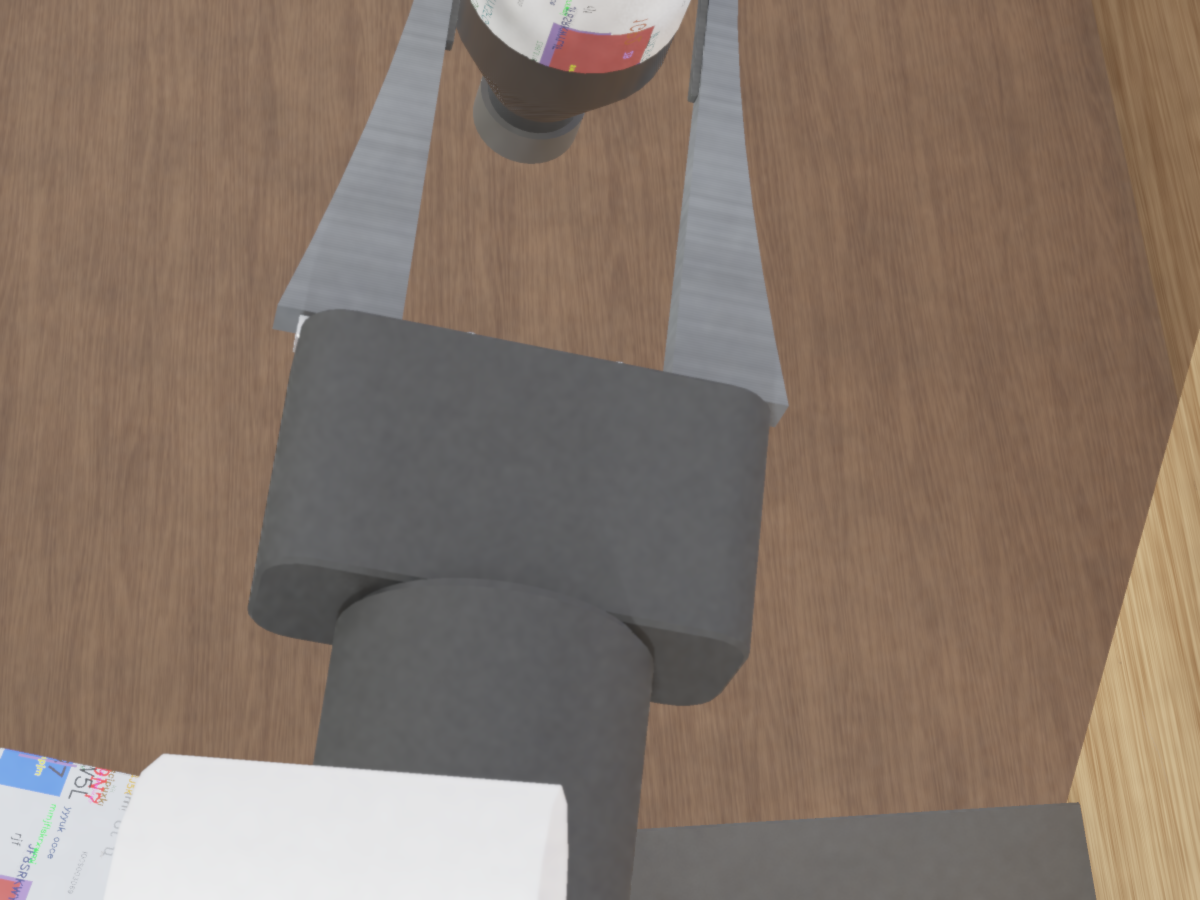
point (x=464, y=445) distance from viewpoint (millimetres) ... 555
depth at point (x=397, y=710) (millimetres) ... 522
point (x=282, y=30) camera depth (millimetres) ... 2026
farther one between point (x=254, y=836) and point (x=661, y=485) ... point (x=661, y=485)
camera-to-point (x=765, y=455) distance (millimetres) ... 577
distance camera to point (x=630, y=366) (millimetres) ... 572
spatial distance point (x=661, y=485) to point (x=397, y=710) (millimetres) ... 81
